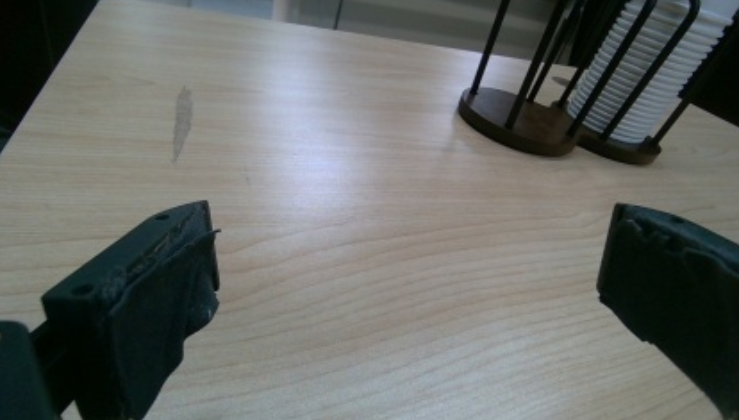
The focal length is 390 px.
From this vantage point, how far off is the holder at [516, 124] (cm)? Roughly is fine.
32
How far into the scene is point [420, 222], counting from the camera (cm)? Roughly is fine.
21
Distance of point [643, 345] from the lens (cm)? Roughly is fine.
17
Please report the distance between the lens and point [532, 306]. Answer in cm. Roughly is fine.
18
